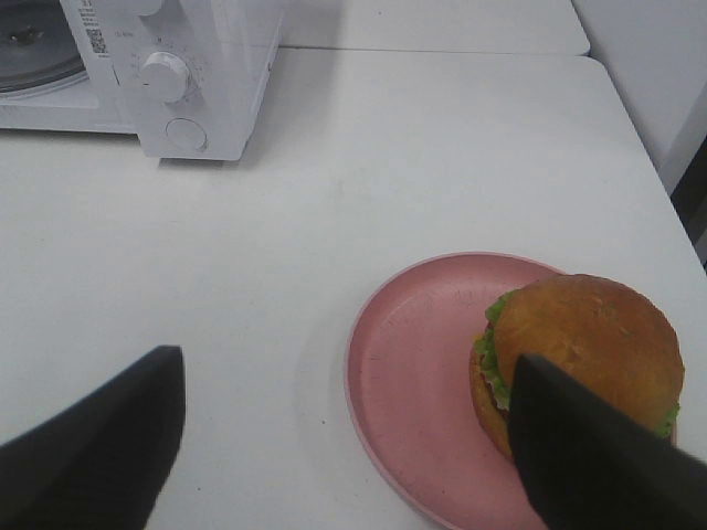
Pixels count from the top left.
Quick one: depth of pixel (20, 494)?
6.3 centimetres
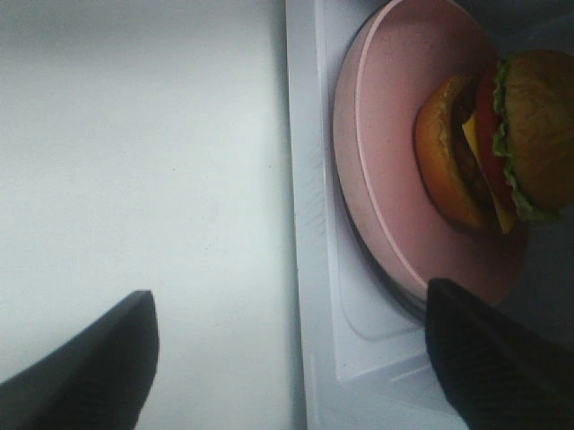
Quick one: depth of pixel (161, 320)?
23.7 centimetres
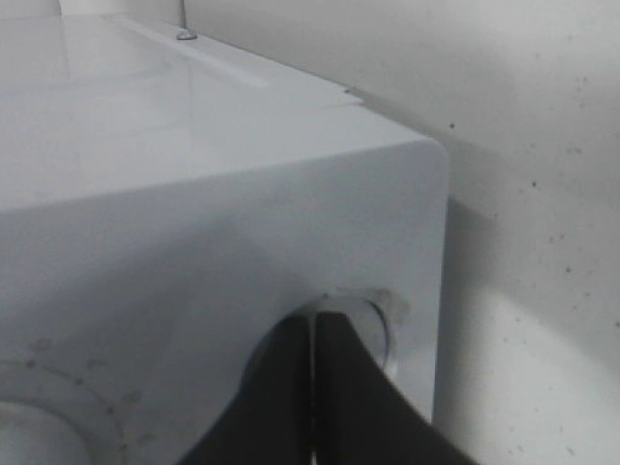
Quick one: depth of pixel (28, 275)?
9.2 centimetres
